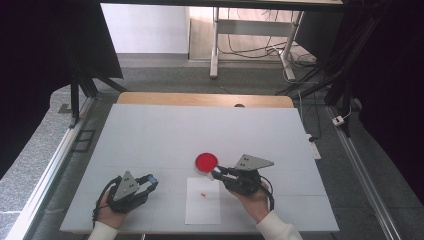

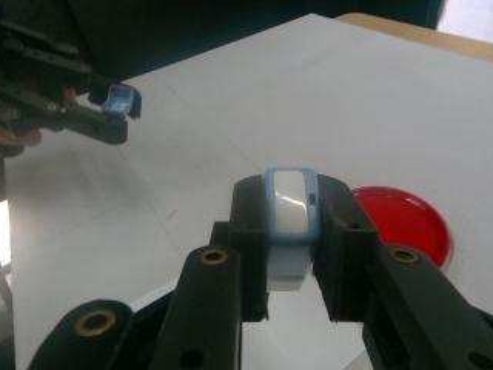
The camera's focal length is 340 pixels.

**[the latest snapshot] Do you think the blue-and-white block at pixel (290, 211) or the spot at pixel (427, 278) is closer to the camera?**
The spot at pixel (427, 278) is nearer the lens.

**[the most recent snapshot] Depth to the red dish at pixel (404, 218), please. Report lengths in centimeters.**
Looks like 21.0cm.

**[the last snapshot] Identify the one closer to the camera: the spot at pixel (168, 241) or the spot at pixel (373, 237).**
The spot at pixel (373, 237) sits closer.

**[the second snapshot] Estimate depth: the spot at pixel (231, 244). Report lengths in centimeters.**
I'd say 7.5cm.

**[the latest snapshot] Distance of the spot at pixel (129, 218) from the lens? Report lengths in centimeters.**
26.9cm, roughly.

